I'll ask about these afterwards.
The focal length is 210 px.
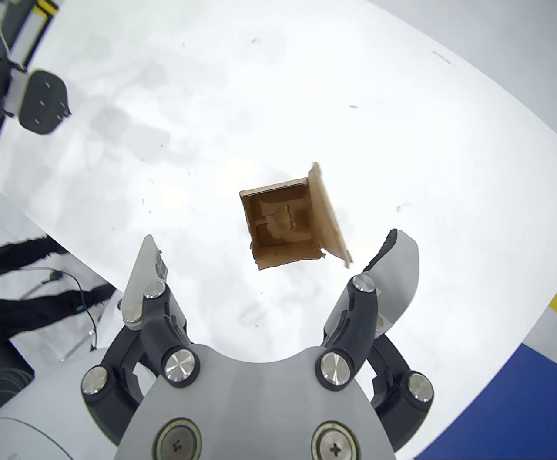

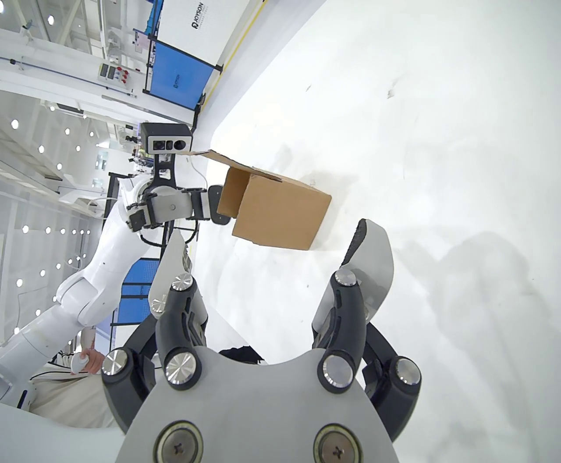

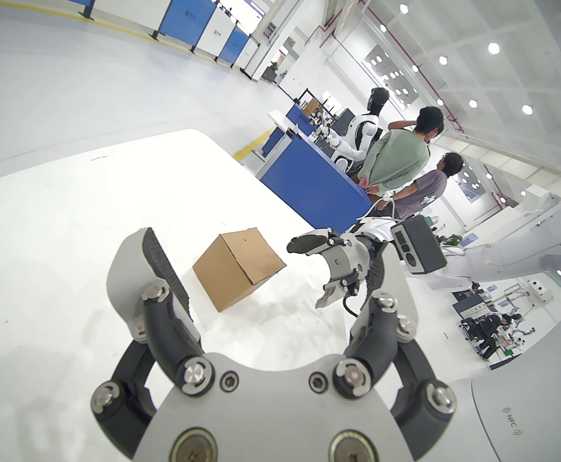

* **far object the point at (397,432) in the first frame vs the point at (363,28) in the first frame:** point at (363,28) in the first frame
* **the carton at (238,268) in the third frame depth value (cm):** 26.6
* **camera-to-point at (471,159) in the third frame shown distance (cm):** 551.1
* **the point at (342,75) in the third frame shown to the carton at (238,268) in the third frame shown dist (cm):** 764.8
